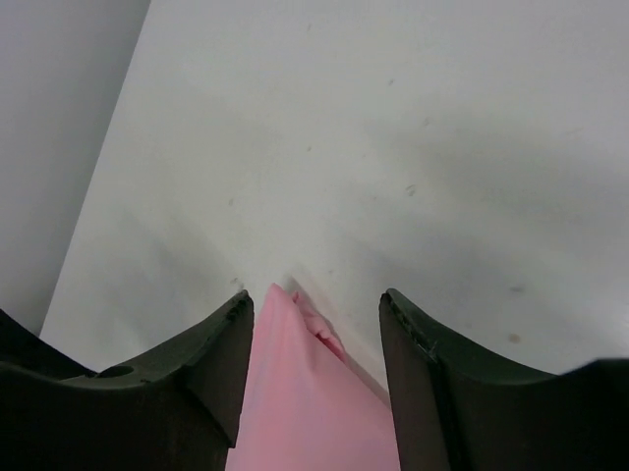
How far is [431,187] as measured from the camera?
0.771 feet

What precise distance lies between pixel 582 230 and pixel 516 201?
33mm

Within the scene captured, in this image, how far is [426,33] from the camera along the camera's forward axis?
0.810 feet

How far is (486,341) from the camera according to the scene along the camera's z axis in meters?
0.21

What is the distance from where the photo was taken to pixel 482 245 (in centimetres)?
21.4

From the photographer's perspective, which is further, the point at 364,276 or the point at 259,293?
the point at 259,293

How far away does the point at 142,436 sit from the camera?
57 mm

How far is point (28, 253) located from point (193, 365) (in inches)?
29.77

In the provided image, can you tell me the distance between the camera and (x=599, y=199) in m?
0.18

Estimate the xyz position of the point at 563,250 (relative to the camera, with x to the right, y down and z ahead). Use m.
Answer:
(0.121, 0.006, 0.190)

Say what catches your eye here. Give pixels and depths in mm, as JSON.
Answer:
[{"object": "pink cloth", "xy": [306, 402], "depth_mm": 276}]

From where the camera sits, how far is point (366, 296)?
256 mm

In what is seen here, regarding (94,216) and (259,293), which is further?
(94,216)

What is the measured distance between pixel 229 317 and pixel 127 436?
0.190 feet

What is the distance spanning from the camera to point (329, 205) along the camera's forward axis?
0.921 ft

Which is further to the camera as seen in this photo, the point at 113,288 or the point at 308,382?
the point at 113,288

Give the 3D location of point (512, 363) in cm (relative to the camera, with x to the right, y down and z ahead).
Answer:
(4.0, 2.6, 7.9)

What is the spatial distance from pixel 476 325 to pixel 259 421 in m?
0.19
